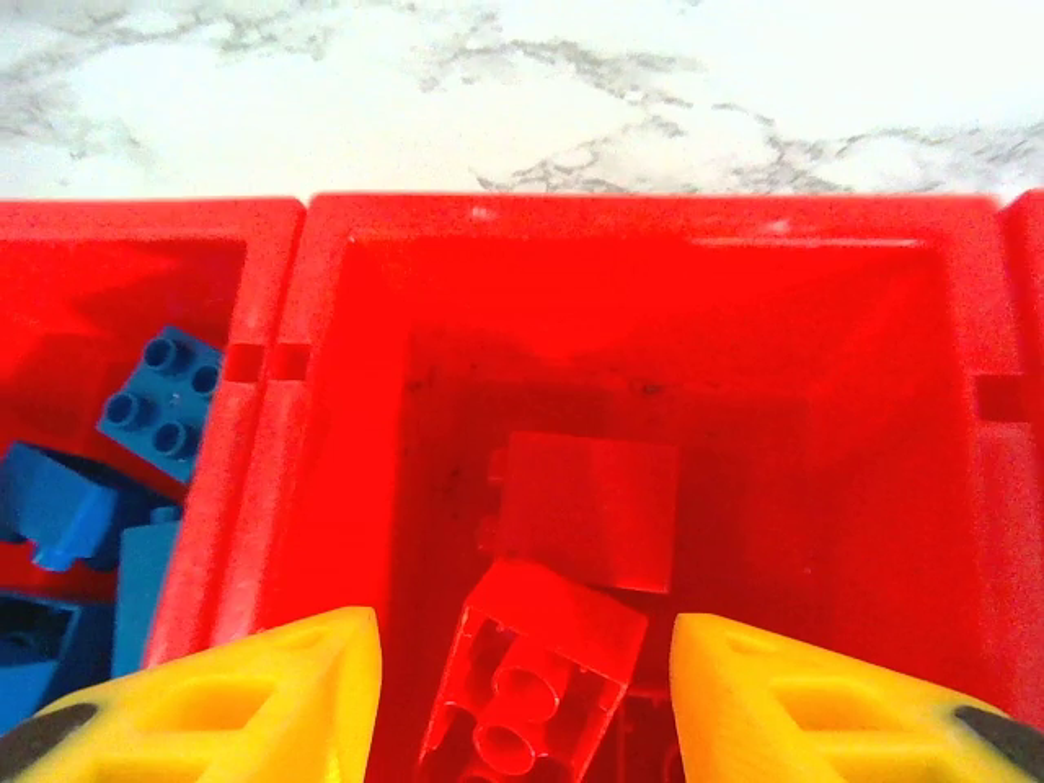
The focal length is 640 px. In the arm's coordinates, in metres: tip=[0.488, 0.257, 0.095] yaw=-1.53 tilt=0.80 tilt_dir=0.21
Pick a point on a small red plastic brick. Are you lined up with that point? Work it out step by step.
Small red plastic brick: at (545, 648)
Spot straight below the gripper: (553, 642)
Error right in the image ~ -0.002 m
Error up in the image ~ -0.002 m
Image right, in the arm's axes = (cos(yaw), sin(yaw)) = (cos(-1.53), sin(-1.53)) = (0.041, -0.999)
Image up, in the arm's axes = (-sin(yaw), cos(yaw)) = (0.999, 0.041)
Move = error right * image right + error up * image up = -0.002 * (0.041, -0.999) + (-0.002) * (0.999, 0.041) = (-0.002, 0.002) m
Goal = tip + move = (0.488, 0.257) + (-0.002, 0.002) = (0.486, 0.259) m
Length of the move = sqrt((-0.002)**2 + 0.002**2) = 0.003 m
Lined up (within 0.02 m)? 0.003 < 0.02, so yes
